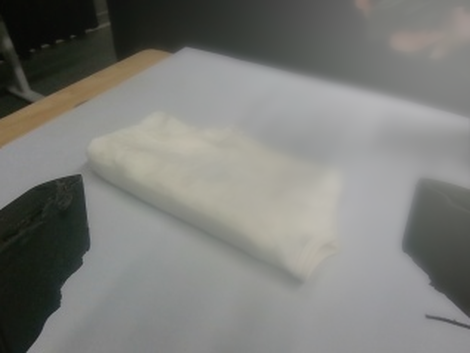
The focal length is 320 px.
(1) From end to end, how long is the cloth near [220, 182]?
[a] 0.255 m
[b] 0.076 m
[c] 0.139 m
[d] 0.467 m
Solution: a
